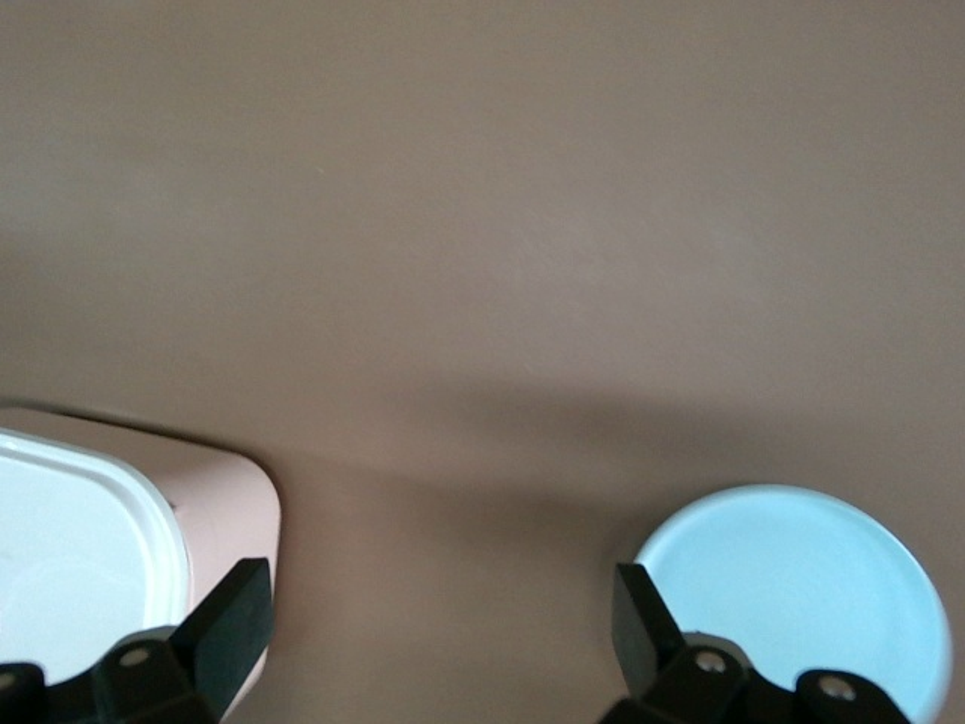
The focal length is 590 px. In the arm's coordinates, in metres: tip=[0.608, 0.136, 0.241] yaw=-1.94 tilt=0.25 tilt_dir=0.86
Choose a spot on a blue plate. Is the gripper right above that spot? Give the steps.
Blue plate: at (798, 587)
Going straight down, the gripper lands at: (551, 437)
Error right in the picture ≈ 0.158 m
Error up in the picture ≈ -0.094 m
Picture right, in the arm's axes = (cos(yaw), sin(yaw)) = (cos(-1.94), sin(-1.94)) = (-0.361, -0.933)
Picture up, in the arm's axes = (-sin(yaw), cos(yaw)) = (0.933, -0.361)
Move = error right × picture right + error up × picture up = 0.158 × (-0.361, -0.933) + (-0.094) × (0.933, -0.361) = (-0.145, -0.113) m
New position = tip + move = (0.608, 0.136) + (-0.145, -0.113) = (0.463, 0.023) m
Distance to move = √((-0.145)² + (-0.113)²) = 0.184 m
Lined up (within 0.02 m)? 0.184 ≥ 0.02, so no
